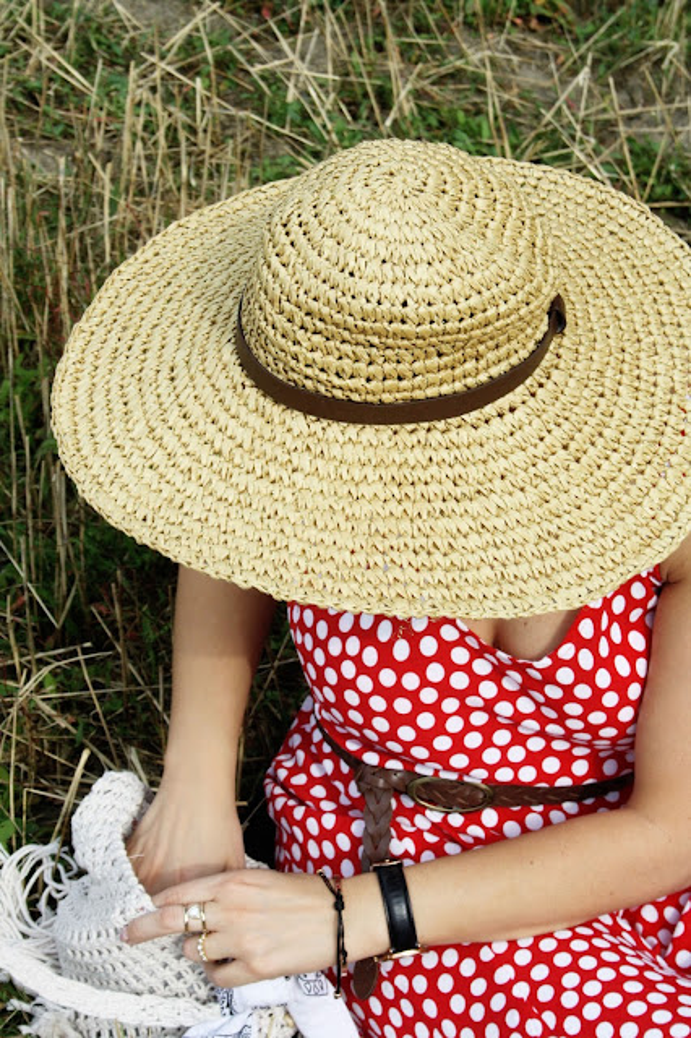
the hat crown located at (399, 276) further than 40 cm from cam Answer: yep
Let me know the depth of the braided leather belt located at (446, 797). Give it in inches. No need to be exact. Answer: 46 in
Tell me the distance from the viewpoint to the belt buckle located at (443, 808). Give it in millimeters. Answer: 1185 mm
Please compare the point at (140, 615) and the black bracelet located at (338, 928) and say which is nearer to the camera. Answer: the black bracelet located at (338, 928)
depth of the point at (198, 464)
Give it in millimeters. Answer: 1051 mm
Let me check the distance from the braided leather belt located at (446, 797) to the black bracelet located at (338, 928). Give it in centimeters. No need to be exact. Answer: 11 cm
